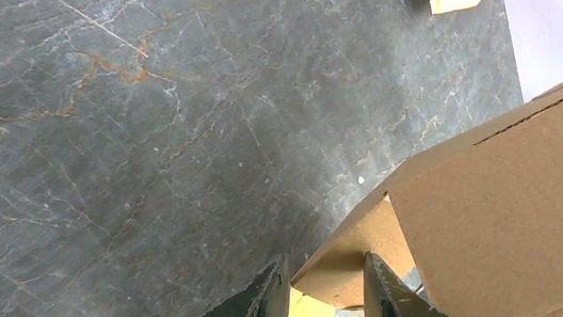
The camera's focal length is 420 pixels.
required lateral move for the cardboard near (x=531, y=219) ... right
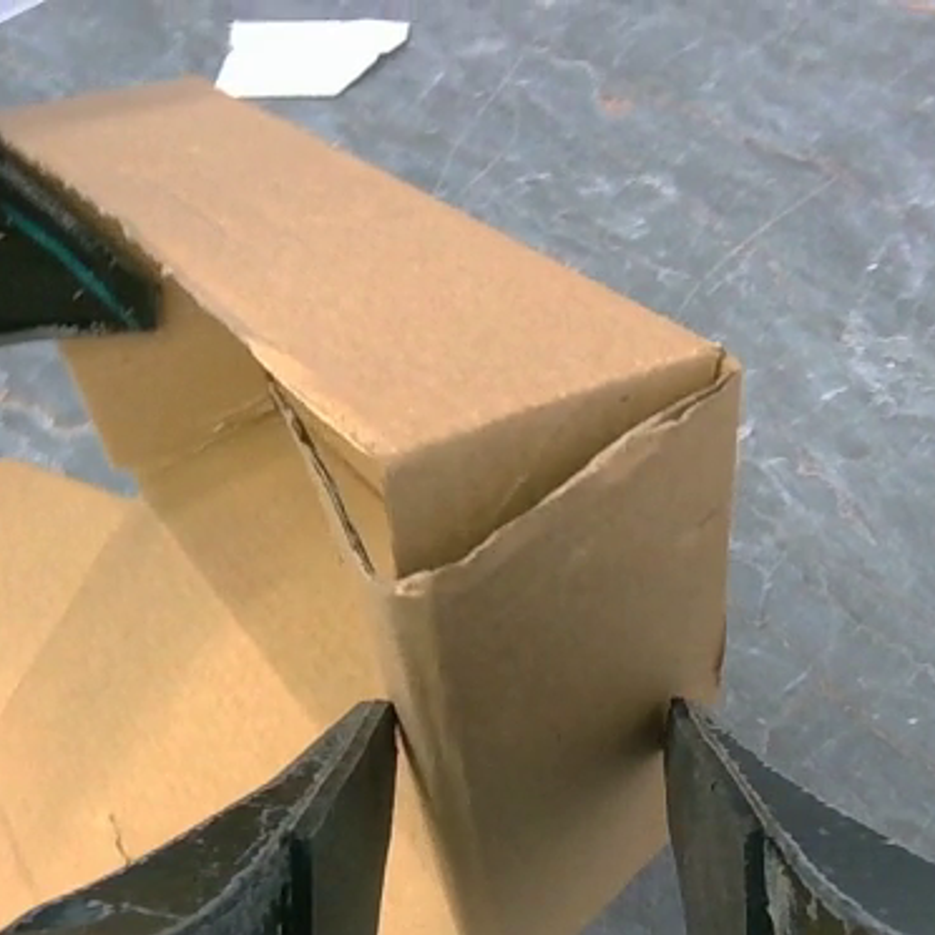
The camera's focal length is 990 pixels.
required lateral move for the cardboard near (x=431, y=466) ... left
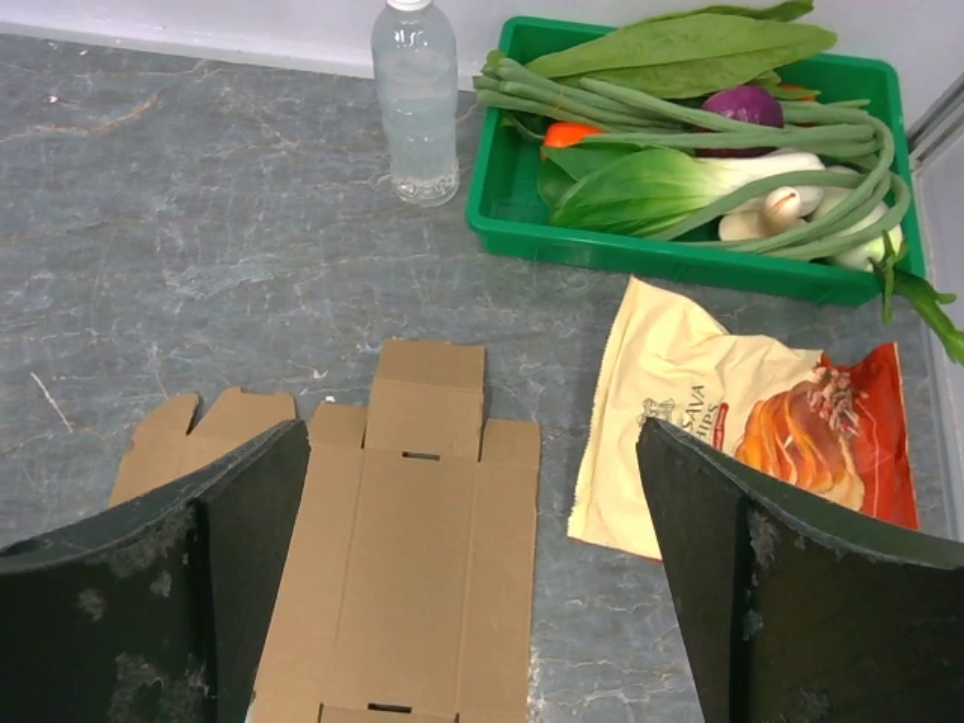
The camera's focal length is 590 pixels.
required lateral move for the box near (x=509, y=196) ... right
